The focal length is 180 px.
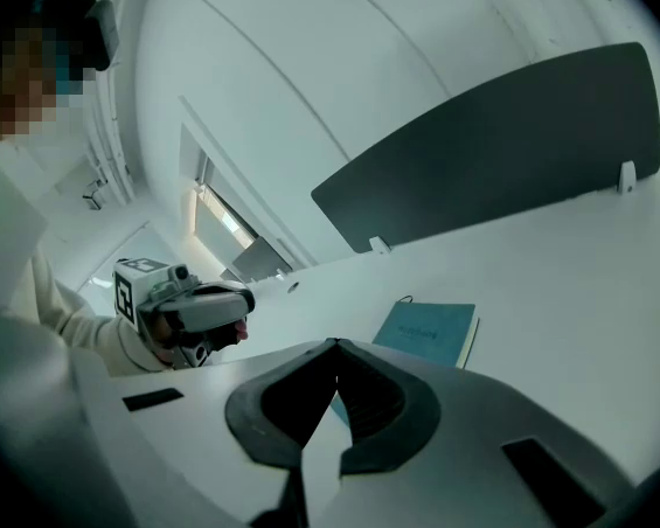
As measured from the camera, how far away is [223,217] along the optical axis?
4.777 ft

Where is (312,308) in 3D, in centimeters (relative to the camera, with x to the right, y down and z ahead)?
(-5.4, 13.9, 53.7)

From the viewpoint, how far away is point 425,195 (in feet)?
1.061

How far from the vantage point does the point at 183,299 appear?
0.519ft

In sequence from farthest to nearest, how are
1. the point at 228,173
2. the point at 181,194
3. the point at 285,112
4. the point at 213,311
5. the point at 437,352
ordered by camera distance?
1. the point at 181,194
2. the point at 228,173
3. the point at 285,112
4. the point at 437,352
5. the point at 213,311

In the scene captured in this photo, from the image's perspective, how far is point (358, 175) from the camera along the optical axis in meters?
0.365

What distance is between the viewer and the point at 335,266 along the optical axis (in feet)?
2.105

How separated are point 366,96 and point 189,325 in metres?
0.551

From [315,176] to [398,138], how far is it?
34.3cm

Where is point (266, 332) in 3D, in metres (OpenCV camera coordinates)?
(-0.232, 0.252, 0.613)

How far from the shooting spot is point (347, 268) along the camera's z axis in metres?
0.579

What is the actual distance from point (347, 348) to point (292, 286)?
70.1 cm

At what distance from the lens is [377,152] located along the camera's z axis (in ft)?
1.007

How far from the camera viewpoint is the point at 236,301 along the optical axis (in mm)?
163

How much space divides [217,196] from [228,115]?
99.6 centimetres

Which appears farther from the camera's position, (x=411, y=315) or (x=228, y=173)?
(x=228, y=173)

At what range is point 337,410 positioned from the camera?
22.7cm

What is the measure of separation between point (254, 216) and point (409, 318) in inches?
52.88

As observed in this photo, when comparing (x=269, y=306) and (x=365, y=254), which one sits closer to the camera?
(x=365, y=254)

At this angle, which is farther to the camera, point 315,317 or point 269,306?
point 269,306

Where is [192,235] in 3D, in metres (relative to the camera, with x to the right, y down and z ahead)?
(-2.014, -0.391, 2.191)

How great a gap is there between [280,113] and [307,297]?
0.620m

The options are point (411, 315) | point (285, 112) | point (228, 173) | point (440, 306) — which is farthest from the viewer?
point (228, 173)
